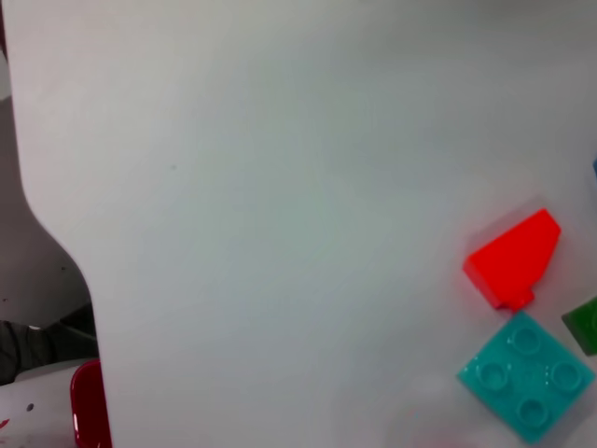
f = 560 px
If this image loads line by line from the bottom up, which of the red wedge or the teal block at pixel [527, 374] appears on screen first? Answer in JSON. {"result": "the teal block"}
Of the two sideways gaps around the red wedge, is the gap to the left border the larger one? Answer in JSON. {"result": "yes"}
